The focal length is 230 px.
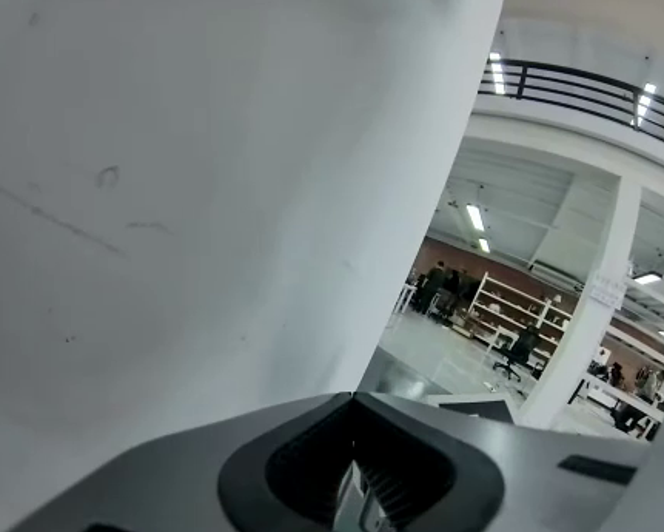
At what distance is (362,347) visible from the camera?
38.6 cm

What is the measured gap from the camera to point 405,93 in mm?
231

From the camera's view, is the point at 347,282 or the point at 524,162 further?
the point at 524,162

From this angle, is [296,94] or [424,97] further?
[424,97]

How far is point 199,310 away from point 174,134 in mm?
120

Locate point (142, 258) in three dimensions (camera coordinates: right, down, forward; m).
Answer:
(-0.118, -0.006, 0.124)

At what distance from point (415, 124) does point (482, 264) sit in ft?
21.244

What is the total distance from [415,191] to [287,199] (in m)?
0.216

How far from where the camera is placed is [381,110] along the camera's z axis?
0.217 meters

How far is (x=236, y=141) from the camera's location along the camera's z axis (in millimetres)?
141

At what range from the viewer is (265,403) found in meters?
0.255

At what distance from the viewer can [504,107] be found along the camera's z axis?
164.6 cm

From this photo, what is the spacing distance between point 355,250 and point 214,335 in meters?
0.173

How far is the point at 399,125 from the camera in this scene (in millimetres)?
245

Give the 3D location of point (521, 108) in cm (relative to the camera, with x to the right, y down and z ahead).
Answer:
(171.7, -151.2, 154.2)

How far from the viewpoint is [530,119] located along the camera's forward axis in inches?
59.35

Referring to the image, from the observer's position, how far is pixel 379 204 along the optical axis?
0.273 meters

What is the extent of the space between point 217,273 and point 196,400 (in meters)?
0.127

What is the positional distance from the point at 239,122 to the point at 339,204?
0.389ft

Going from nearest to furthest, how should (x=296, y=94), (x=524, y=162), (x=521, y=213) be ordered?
(x=296, y=94)
(x=524, y=162)
(x=521, y=213)

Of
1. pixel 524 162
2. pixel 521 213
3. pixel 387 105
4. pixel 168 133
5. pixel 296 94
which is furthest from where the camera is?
pixel 521 213

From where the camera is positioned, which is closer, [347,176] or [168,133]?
[168,133]

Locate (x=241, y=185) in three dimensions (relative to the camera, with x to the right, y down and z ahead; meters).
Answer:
(-0.064, -0.056, 0.155)
